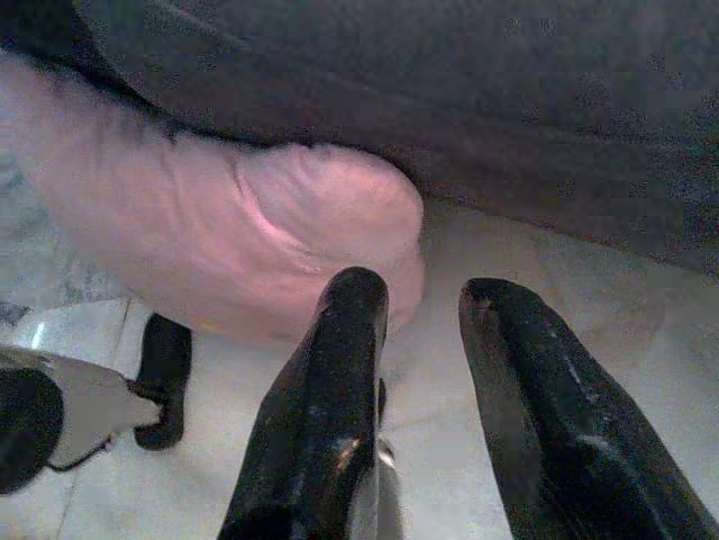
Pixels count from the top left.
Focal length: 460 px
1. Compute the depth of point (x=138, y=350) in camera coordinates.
Around 66.2 centimeters.
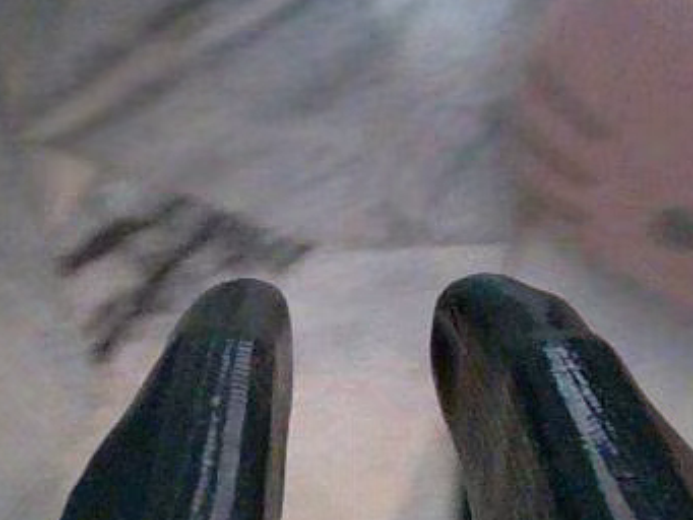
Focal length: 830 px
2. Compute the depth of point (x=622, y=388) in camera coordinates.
Around 7.2 centimeters.
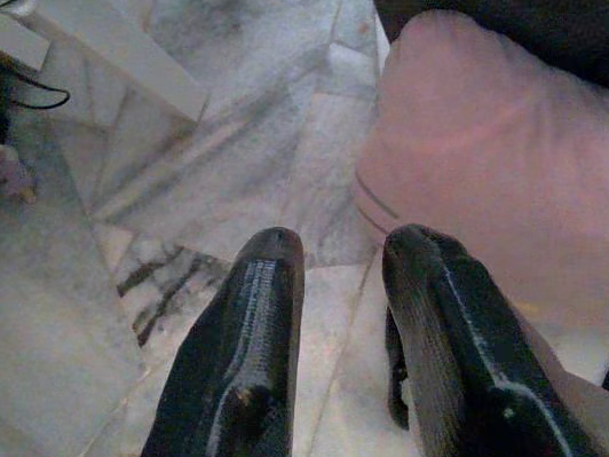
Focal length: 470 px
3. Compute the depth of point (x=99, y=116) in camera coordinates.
Around 76.3 centimeters.
